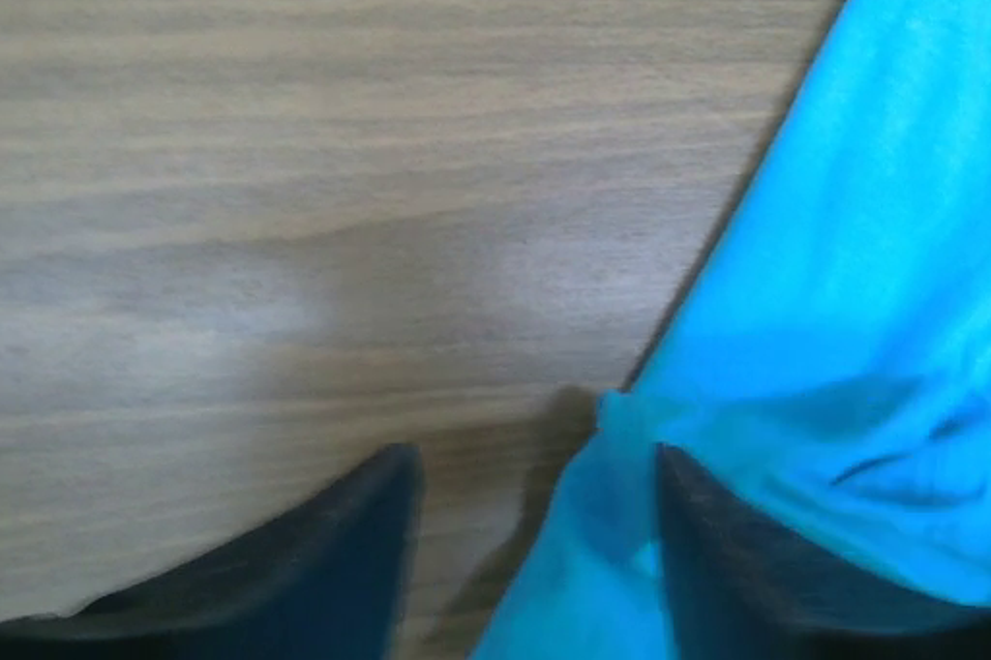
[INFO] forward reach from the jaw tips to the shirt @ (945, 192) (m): 0.09
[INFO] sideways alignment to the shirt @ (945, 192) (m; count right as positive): 0.11
